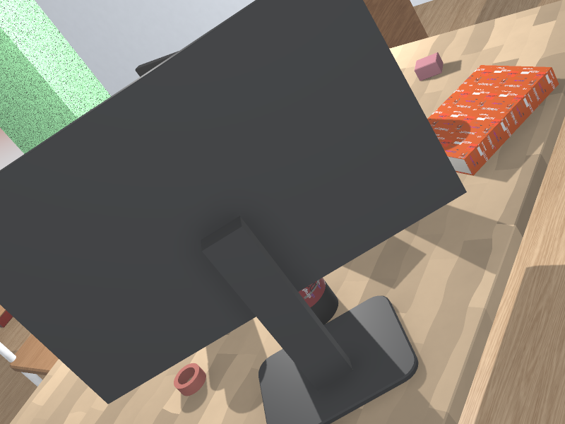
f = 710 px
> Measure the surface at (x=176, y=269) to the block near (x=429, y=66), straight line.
80.3 cm.
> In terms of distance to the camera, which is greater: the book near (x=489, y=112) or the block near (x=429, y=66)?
The block.
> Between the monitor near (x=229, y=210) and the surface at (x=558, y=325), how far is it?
138.4 cm.
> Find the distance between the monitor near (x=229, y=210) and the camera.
82.8 cm.
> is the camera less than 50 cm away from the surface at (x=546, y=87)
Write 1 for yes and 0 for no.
0
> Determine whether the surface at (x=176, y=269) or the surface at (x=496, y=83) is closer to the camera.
The surface at (x=176, y=269).
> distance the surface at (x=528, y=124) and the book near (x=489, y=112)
6.6 cm.
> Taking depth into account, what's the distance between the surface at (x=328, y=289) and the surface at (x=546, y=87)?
50.0 cm.
